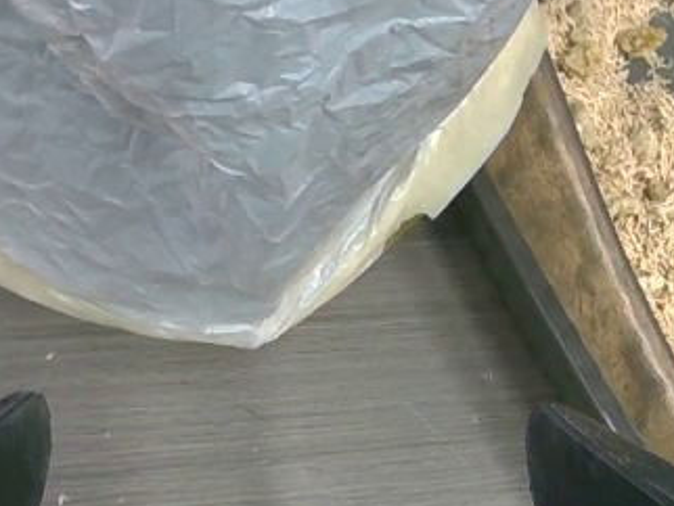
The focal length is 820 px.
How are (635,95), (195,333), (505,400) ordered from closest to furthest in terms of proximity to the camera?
(195,333)
(505,400)
(635,95)

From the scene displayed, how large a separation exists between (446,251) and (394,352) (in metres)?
0.061

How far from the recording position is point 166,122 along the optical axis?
7.33 inches

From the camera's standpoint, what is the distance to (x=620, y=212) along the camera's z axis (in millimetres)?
418

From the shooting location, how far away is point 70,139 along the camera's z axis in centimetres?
21.9

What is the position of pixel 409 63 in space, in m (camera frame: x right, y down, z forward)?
(0.016, -0.043, 0.193)

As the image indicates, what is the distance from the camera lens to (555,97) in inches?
13.33

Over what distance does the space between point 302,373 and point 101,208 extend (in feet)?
0.571

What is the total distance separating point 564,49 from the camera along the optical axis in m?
0.448

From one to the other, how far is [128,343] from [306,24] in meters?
0.246

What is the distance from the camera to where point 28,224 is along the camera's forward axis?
0.835 ft

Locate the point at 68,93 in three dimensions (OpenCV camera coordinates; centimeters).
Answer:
(-6.8, -4.0, 20.8)

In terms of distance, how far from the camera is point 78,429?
355 millimetres

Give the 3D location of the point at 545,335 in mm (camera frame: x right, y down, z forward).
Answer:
(95, 38, 376)

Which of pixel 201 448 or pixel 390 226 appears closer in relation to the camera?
pixel 390 226

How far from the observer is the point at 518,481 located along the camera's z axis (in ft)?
1.275

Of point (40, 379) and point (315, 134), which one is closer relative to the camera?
point (315, 134)

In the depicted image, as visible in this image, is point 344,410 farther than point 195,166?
Yes

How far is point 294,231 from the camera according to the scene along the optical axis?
224mm

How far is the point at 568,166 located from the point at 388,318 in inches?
4.54

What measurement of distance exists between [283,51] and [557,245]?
22.2 cm

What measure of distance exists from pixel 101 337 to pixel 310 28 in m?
0.247

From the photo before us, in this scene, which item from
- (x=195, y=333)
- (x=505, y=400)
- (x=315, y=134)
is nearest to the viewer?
(x=315, y=134)
